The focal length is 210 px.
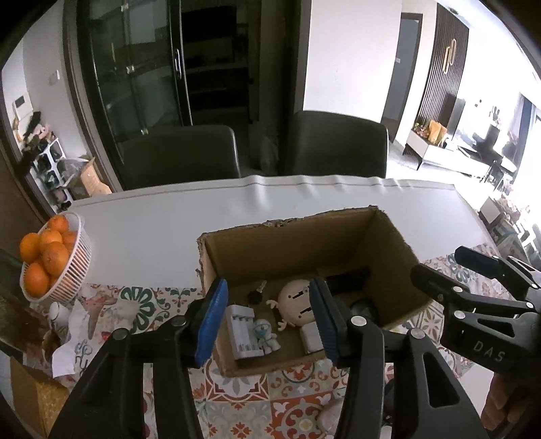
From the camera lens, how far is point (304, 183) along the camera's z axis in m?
0.520

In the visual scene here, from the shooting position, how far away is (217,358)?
0.140m

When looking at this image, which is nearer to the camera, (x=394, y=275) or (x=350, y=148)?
(x=394, y=275)

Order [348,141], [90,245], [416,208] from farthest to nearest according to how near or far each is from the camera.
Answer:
[348,141] → [416,208] → [90,245]

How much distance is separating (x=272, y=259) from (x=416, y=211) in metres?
0.460

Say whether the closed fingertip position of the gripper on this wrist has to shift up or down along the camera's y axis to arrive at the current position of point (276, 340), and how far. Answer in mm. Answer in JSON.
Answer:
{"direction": "down", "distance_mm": 126}

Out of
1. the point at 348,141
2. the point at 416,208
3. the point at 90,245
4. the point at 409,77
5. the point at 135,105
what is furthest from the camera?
the point at 409,77

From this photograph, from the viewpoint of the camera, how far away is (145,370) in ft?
0.760

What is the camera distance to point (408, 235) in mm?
419

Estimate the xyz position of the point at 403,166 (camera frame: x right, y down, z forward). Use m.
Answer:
(1.608, -0.751, 2.017)

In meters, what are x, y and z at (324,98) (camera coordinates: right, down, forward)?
(0.349, -0.820, 1.079)

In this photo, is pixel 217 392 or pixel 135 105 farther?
pixel 135 105

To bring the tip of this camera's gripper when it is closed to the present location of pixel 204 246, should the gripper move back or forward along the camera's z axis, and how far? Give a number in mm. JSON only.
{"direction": "forward", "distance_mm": 84}

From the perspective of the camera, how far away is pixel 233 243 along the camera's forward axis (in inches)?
9.28

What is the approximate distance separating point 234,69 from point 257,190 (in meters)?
2.753

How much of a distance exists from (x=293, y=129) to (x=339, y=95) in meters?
0.757

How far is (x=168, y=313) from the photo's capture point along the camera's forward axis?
302 mm

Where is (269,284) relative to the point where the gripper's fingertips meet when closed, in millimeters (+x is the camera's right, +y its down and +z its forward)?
(2, 54, 201)

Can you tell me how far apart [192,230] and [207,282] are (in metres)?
0.252

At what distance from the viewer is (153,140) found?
489 mm

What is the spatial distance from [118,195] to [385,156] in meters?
0.913

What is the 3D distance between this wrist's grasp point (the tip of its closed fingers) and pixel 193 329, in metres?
0.064

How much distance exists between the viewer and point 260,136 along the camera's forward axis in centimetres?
148.7

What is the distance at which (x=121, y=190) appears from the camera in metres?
1.499

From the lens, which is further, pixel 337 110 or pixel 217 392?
pixel 337 110

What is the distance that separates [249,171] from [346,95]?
99.3cm

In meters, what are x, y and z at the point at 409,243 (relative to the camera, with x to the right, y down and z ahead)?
(0.328, 0.033, 0.402)
